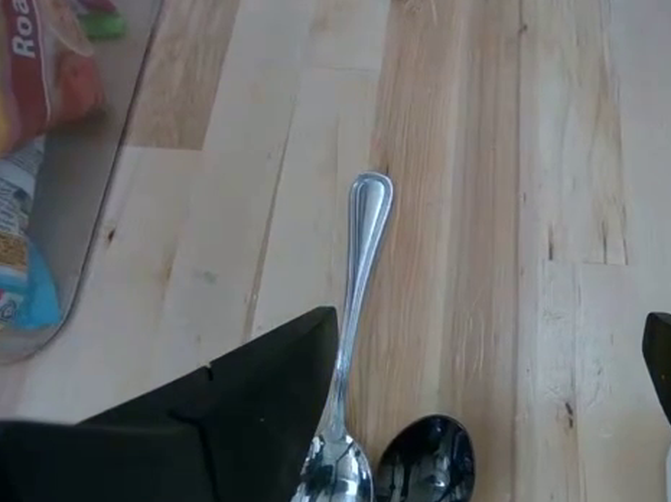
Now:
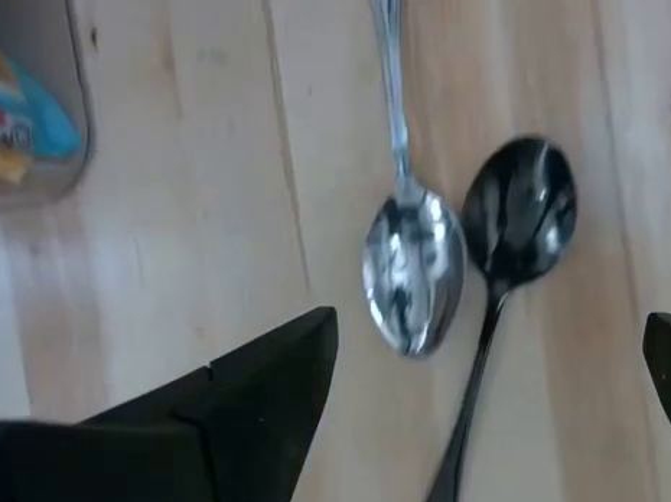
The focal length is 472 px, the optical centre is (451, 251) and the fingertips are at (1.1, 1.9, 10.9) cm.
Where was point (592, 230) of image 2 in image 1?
out of view
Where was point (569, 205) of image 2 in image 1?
[462, 498]
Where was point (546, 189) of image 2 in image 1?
[446, 482]
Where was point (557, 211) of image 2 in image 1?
[451, 501]
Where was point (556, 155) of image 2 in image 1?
[464, 442]
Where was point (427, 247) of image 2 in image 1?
[337, 500]
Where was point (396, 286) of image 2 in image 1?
out of view
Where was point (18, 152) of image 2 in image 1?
out of view
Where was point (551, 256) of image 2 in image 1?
out of view
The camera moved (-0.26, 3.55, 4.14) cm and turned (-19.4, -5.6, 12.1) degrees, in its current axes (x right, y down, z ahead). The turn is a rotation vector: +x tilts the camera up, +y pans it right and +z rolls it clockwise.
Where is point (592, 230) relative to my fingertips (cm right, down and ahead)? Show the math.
Same point in image 1: out of view, so can't triangulate
Depth by eye ≈ 17.2 cm
Right of the camera = (x - centre x) · depth / focal length = (592 - 451) · 17.2 / 472 = 5.1 cm
Down from the camera = (y - centre y) · depth / focal length = (230 - 251) · 17.2 / 472 = -0.8 cm
From the fingertips = (right, down, depth) - fingertips = (5.1, -0.8, 17.2) - (1.1, 1.9, 10.9) = (4.0, -2.7, 6.3) cm
Between the fingers? no
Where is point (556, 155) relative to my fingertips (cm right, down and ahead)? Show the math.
Same point in image 1: (464, 442)
Lens distortion: small
Corrected for the turn = (464, 442) rotated by (19.4, 5.6, -12.1) degrees = (529, 264)
Parallax in y = 264 - 155 = 109 px
Pixels from centre = 264 - 251 = 13 px
Depth = (focal length · move down - pixels from centre · move ahead) / parallax = (472 · 3.55 - 13 · 4.14) / 109 = (1675.6 - 53.82) / 109 = 1621.78 / 109 = 14.9 cm
Right of the camera = (x - centre x) · depth / focal length = (556 - 451) · 14.9 / 472 = 3.3 cm
Down from the camera = (y - centre y) · depth / focal length = (155 - 251) · 14.9 / 472 = -3.0 cm
From the fingertips = (right, down, depth) - fingertips = (3.3, -3.0, 14.9) - (1.1, 1.9, 10.9) = (2.2, -4.9, 4.0) cm
Between the fingers? no
